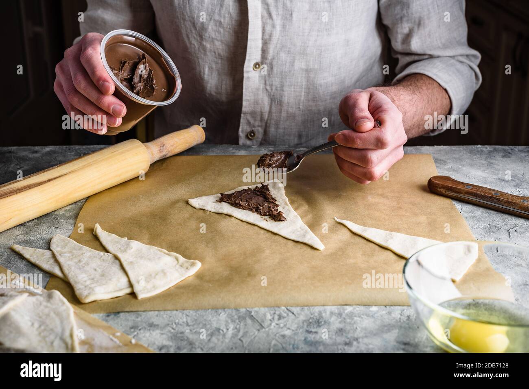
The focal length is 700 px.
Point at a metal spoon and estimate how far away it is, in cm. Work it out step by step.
Position in the image: (321, 147)
Edges: (285, 166), (379, 121)
Apparent size = √((379 - 285)² + (166 - 121)²) = 104 px
Real size ≈ 11.6 cm
Depth = focal length × real size / apparent size = 700 × 11.6 / 104 = 78.1 cm
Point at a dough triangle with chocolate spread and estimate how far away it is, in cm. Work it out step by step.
Position in the image: (261, 210)
Edges: (190, 198), (324, 246)
Apparent size = √((324 - 190)² + (246 - 198)²) = 142 px
Real size ≈ 14.7 cm
Depth = focal length × real size / apparent size = 700 × 14.7 / 142 = 72.5 cm
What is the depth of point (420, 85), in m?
0.85
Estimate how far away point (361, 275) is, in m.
0.61
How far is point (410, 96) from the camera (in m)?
0.83
